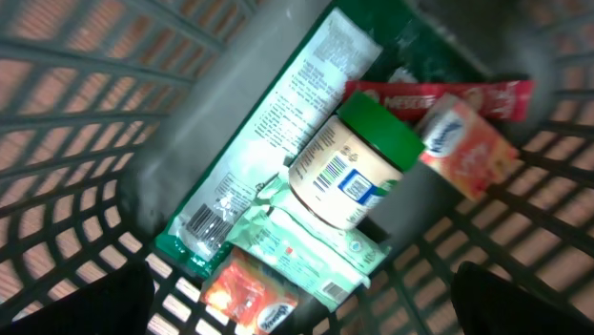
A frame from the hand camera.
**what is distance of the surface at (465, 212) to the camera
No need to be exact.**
around 10 inches

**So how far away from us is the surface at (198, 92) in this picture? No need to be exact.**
around 10 inches

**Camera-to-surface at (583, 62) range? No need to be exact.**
around 9 inches

